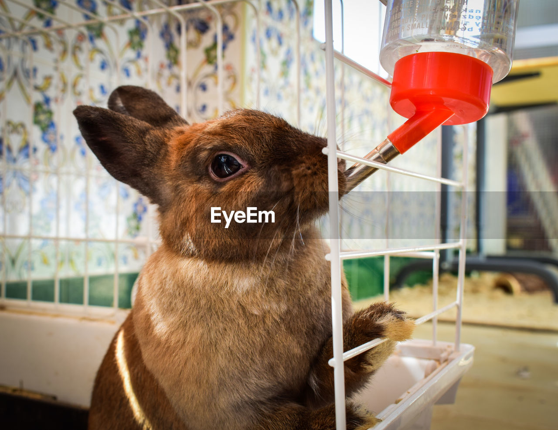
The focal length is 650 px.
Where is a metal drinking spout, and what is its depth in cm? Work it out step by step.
Position in the image: (398, 142)
Opposite edges: (346, 187), (444, 107)
Size in pixels = √((444 − 346)² + (187 − 107)²) = 127 px
Physical size ≈ 6.3 cm
Distance from the camera = focal length × physical size / size in pixels = 650 × 6.3 / 127 = 32.2 cm
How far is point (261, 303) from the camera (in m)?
0.350
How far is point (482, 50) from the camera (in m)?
0.323
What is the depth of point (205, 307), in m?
0.352
